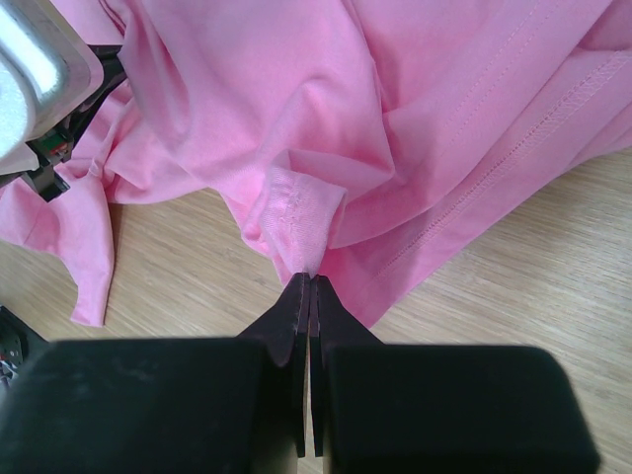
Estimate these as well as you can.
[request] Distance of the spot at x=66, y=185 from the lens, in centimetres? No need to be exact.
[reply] 23 centimeters
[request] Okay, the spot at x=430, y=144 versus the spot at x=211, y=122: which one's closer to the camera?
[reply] the spot at x=430, y=144
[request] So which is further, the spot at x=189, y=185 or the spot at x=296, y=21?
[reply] the spot at x=189, y=185
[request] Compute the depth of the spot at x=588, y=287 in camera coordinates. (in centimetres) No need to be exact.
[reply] 18 centimeters
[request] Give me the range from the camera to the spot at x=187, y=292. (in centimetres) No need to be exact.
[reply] 34 centimeters
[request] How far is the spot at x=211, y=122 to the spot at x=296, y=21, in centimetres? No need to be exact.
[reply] 7 centimeters
